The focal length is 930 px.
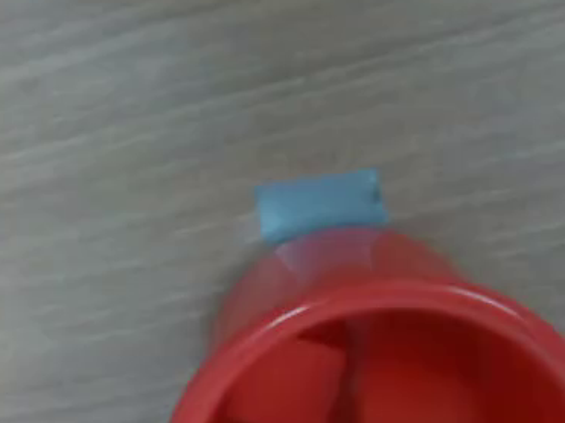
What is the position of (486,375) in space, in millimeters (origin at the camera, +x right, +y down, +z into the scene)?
(56, 45, 253)

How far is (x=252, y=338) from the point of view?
18.2 centimetres

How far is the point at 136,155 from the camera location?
24.5cm

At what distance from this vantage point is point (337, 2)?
23.9 centimetres

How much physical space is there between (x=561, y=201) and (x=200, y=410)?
0.124m

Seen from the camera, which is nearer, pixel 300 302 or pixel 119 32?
pixel 300 302

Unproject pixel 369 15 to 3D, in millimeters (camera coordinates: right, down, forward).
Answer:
(22, -50, 240)

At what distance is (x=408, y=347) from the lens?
0.256m

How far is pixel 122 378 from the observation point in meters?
0.260

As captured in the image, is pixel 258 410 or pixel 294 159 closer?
pixel 258 410

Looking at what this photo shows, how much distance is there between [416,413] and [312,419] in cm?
4.3

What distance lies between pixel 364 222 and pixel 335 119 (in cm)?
2.9

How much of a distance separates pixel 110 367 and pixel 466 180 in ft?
0.365

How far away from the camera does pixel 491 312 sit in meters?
0.181

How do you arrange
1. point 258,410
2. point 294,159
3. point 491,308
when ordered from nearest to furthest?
point 491,308, point 258,410, point 294,159

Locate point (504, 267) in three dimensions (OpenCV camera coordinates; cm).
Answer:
(6.2, 1.6, 25.9)

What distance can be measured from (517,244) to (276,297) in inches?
3.59

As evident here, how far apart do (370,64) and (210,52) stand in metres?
0.041

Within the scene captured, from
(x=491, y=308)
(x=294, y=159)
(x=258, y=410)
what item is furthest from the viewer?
(x=294, y=159)

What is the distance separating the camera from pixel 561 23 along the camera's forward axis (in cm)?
24.4

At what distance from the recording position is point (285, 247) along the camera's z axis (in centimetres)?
24.6

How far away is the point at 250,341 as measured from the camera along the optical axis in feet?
0.597
